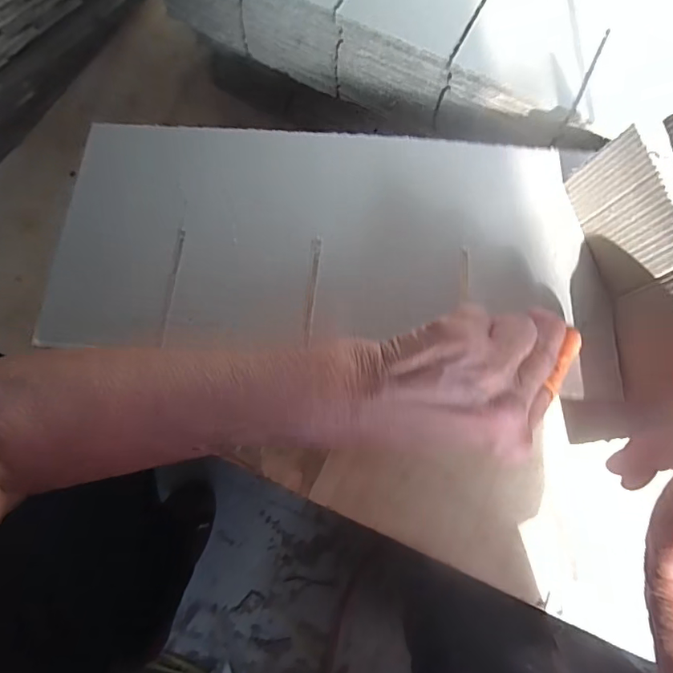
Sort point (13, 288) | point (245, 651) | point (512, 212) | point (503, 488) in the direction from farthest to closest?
point (245, 651) > point (13, 288) > point (503, 488) > point (512, 212)

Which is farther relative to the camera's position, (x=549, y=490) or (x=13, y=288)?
(x=13, y=288)

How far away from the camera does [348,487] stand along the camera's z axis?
1.289 ft

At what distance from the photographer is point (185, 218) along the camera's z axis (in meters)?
0.33

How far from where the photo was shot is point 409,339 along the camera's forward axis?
0.25 metres

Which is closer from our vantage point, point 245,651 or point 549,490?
point 549,490

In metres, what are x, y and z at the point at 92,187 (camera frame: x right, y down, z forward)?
(-0.173, -0.106, 0.329)

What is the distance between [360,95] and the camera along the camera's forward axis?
1.316 feet

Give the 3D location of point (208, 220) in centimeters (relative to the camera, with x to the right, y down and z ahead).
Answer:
(-8.9, -8.1, 32.4)

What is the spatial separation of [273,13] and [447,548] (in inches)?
18.04

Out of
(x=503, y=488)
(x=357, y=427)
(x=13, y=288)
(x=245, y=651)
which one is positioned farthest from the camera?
(x=245, y=651)

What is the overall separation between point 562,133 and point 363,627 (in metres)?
0.67

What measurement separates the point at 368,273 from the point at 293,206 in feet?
0.24

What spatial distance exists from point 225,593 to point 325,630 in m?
0.15

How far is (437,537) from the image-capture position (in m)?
0.38

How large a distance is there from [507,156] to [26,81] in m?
0.44

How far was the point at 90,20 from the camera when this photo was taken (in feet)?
1.50

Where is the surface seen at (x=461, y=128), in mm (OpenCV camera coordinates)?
(103, -171, 386)

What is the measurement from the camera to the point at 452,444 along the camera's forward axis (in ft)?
0.78

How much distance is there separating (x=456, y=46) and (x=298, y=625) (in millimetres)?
723

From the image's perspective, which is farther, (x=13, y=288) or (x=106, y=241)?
(x=13, y=288)

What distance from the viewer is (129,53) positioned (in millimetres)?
487

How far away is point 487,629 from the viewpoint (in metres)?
0.42
